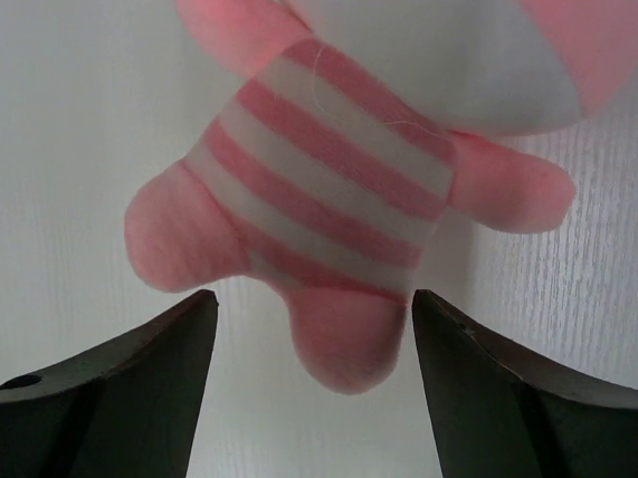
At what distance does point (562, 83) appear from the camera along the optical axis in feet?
0.341

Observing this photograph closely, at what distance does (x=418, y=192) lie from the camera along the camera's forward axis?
0.414 ft

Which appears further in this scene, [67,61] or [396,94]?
[67,61]

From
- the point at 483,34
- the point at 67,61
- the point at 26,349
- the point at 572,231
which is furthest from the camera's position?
the point at 26,349

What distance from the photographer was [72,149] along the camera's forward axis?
0.232m

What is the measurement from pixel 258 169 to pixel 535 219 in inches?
3.33

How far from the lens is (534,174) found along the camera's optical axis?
5.04 inches

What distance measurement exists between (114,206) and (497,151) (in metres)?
0.189

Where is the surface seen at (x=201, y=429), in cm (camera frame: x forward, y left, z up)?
(23.6, 6.3, -10.3)

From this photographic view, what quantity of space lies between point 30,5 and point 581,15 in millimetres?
254

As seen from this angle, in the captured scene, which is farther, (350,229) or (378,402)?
(378,402)

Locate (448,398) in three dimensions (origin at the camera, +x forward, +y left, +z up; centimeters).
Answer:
(10.7, -3.2, -3.9)

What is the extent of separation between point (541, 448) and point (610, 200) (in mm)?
133

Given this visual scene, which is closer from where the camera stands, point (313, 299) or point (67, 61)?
point (313, 299)

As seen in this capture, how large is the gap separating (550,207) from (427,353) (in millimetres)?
57

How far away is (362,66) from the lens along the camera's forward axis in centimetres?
11.4

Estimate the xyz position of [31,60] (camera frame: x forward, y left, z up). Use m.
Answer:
(0.231, 0.152, 0.094)

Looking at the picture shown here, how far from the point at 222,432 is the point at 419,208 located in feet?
0.565

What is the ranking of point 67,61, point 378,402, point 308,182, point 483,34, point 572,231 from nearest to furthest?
point 483,34 < point 308,182 < point 572,231 < point 378,402 < point 67,61

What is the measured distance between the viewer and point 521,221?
13.3cm

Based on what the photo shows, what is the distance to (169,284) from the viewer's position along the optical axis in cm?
13.6

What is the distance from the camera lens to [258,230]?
0.132m

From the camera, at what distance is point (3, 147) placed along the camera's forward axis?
0.246 metres
